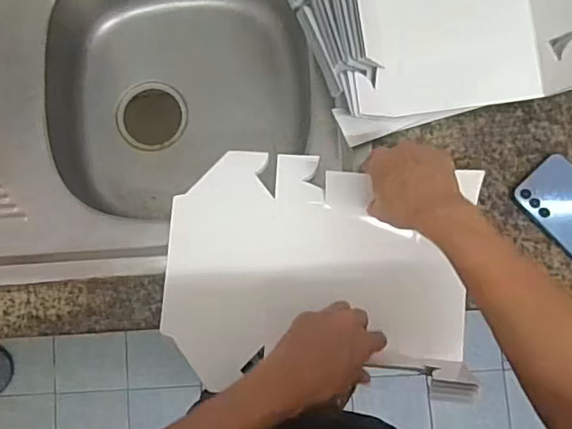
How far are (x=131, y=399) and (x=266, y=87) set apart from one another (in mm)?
999

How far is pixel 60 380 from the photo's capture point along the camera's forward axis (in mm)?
1410

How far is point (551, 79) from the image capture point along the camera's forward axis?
0.65 metres

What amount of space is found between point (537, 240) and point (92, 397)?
1.21m

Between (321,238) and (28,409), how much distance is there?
1.15m

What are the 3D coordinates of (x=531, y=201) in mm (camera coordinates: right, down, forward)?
(284, -15, 665)

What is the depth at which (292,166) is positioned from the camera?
0.65m

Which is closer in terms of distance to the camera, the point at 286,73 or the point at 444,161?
the point at 444,161

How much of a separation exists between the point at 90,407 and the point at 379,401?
0.77 m

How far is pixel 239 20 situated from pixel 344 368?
54.5 centimetres

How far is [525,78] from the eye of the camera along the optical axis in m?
0.66

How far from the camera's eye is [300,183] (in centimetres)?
64.9

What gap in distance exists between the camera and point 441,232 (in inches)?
19.49

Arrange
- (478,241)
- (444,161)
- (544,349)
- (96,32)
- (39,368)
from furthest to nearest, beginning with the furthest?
(39,368)
(96,32)
(444,161)
(478,241)
(544,349)

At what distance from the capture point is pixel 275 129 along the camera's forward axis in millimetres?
811

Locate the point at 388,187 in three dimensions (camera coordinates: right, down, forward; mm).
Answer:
(101, -27, 557)

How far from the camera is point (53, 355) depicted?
55.56 inches

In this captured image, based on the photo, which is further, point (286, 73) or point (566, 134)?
point (286, 73)

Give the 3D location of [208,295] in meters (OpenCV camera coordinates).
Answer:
(-0.092, 0.095, 0.634)

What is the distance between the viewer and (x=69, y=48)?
728 mm

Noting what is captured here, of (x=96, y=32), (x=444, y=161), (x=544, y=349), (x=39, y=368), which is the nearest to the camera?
(x=544, y=349)

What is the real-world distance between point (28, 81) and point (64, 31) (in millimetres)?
97

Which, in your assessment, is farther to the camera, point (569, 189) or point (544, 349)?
point (569, 189)
